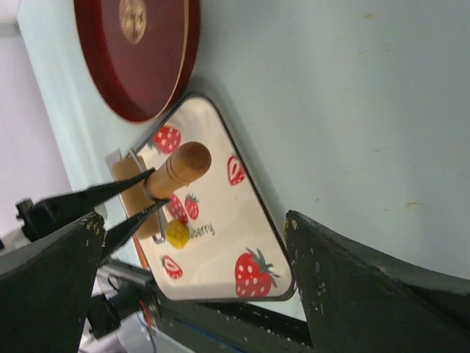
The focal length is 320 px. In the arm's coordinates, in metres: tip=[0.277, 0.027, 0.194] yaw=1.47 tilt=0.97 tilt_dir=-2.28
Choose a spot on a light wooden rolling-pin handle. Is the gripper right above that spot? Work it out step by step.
Light wooden rolling-pin handle: at (186, 165)
Where the gripper would land: (364, 144)
Gap right in the image ≈ -0.076 m
Gap up in the image ≈ -0.011 m
Image right, in the arm's axes = (cos(yaw), sin(yaw)) = (cos(1.47), sin(1.47)) = (0.101, 0.995)
Image up, in the arm's axes = (-sin(yaw), cos(yaw)) = (-0.995, 0.101)
Move = gap right × image right + gap up × image up = -0.076 × (0.101, 0.995) + (-0.011) × (-0.995, 0.101) = (0.003, -0.077) m
Goal = tip + move = (0.277, 0.027) + (0.003, -0.077) = (0.280, -0.050) m
Distance to move = √(0.003² + (-0.077)²) = 0.077 m
Lined up (within 0.02 m)? 0.077 ≥ 0.02, so no
